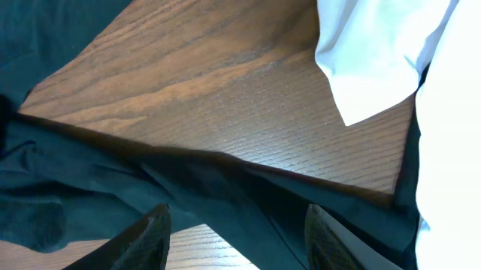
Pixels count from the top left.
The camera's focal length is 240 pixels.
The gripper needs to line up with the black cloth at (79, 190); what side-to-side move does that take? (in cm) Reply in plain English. Compared with the fingertips, the black cloth at (79, 190) sits off to the side by 17.8 cm left.
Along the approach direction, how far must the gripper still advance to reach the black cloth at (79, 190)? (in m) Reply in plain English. Looking down the gripper's axis, the fingertips are behind the black cloth at (79, 190) by 0.145 m.
